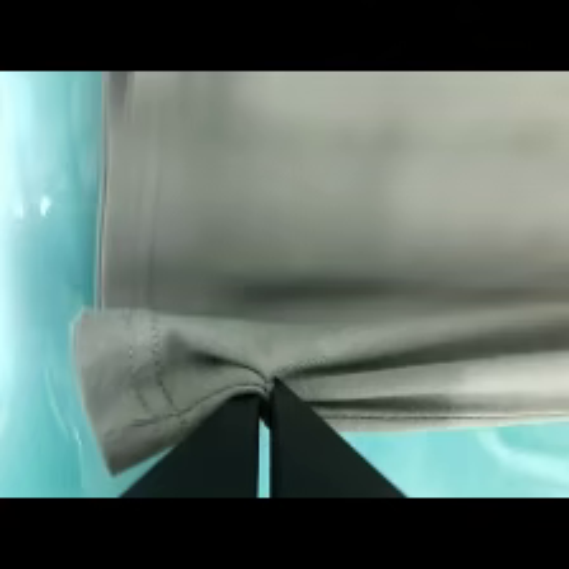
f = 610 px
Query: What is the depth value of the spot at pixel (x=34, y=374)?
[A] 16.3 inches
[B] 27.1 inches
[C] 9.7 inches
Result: C
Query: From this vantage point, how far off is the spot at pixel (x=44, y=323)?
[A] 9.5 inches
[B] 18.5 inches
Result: A
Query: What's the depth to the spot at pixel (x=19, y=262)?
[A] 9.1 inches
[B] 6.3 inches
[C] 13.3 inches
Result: A
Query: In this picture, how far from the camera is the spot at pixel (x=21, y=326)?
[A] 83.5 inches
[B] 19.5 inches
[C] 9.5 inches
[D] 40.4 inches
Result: C
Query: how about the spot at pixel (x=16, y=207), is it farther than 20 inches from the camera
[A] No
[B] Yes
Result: A
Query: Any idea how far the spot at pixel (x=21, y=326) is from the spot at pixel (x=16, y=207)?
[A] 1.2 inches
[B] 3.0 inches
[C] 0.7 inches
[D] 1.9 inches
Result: D
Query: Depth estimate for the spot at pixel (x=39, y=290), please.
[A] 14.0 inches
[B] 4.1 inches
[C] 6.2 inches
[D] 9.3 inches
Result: D
